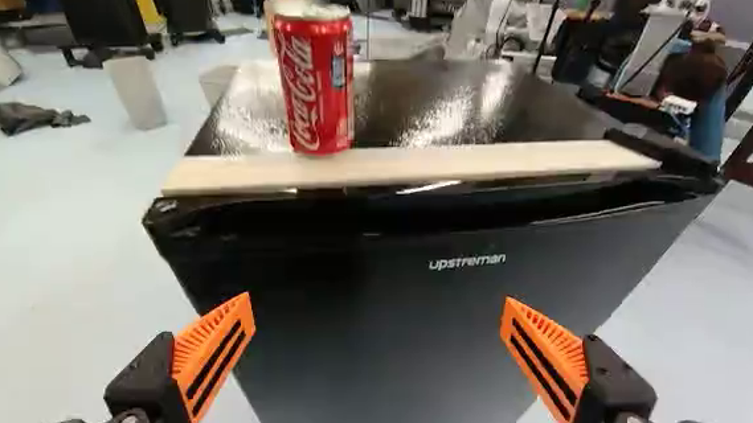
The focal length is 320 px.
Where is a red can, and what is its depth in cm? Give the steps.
Pixel: (318, 86)
Endpoints: (279, 74), (352, 73)
Size in the image = √((352 - 279)² + (74 - 73)²) = 73 px
Actual size ≈ 5.5 cm
Depth = focal length · actual size / size in the image = 320 · 5.5 / 73 = 24.1 cm
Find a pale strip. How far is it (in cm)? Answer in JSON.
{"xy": [474, 161], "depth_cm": 28.3}
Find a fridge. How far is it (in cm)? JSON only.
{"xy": [381, 365], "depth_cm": 37.6}
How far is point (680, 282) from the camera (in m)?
1.285
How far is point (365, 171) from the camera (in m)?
0.264
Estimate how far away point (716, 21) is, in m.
2.244
